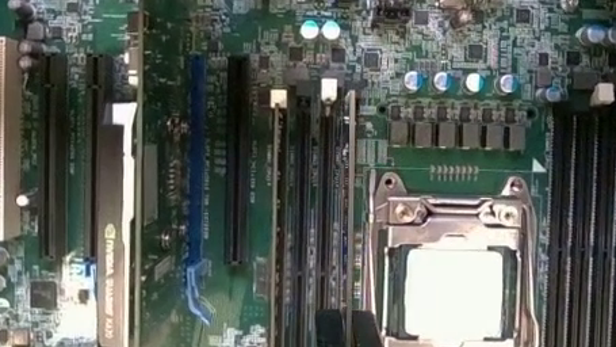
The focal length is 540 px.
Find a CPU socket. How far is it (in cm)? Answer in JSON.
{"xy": [448, 273], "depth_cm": 23.2}
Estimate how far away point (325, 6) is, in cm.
23.4
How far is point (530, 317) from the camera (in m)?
0.236
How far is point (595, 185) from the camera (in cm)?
23.7
